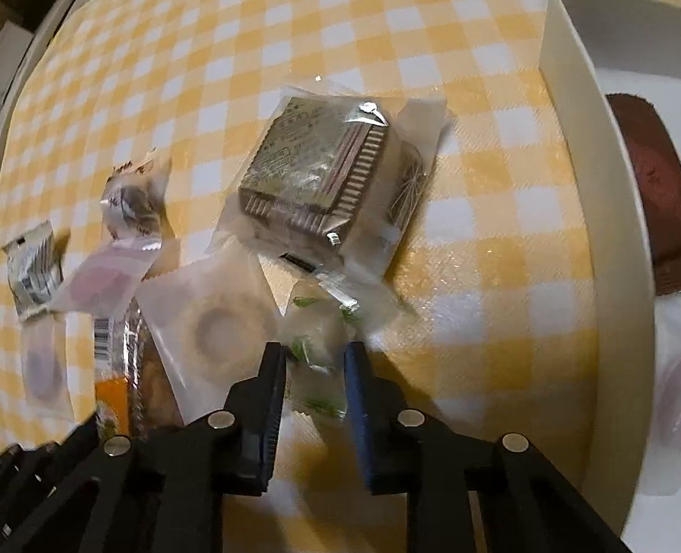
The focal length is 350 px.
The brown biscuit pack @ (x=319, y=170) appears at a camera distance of 0.12 m.
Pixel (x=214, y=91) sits 0.17 m from the camera.
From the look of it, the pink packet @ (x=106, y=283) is 0.14 m from the camera.
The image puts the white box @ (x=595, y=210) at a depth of 0.10 m.
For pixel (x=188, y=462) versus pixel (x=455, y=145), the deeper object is pixel (x=455, y=145).
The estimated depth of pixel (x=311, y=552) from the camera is 0.13 m.
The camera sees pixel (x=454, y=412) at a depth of 0.12 m.
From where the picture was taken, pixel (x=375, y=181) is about 0.11 m away.
